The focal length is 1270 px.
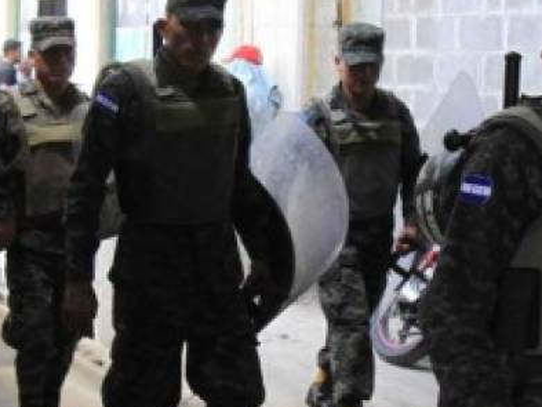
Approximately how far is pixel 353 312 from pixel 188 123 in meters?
1.53

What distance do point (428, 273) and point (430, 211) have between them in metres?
2.21

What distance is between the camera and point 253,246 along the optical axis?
3.94 m

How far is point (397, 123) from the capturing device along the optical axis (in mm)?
5180

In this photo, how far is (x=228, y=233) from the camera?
3.76 metres

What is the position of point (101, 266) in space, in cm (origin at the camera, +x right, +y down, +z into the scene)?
(-109, 41, 814)

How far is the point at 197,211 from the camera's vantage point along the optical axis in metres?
3.65

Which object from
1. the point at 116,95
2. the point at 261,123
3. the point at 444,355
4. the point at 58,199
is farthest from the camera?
the point at 261,123

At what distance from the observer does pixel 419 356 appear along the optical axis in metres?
6.16

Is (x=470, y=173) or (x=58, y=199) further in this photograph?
(x=58, y=199)

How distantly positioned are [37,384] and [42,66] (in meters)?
1.19

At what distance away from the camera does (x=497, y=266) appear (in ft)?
8.36

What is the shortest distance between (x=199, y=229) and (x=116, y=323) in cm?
37

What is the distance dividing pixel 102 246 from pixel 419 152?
214 cm

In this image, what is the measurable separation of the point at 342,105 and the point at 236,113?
1472 mm

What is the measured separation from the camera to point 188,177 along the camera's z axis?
363 cm

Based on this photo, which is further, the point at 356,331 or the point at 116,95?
the point at 356,331

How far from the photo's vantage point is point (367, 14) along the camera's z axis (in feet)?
27.3

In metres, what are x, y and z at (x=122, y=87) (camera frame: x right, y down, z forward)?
(-0.43, -0.33, 3.60)

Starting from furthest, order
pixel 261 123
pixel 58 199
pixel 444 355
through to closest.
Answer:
pixel 261 123 > pixel 58 199 > pixel 444 355

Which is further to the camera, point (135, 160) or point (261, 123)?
point (261, 123)

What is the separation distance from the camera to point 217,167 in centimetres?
369

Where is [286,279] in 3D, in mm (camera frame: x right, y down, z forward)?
(44, 230, 3901)
